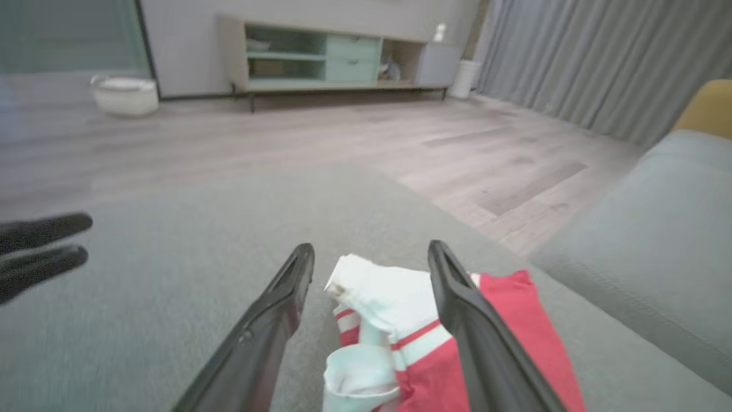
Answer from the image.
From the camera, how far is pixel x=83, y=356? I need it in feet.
0.6 ft

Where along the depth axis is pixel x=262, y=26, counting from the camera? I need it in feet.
5.6 ft

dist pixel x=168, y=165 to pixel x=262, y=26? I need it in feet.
3.8 ft

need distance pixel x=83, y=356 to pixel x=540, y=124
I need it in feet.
10.6 ft

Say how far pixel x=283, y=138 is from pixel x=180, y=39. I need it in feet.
2.9 ft

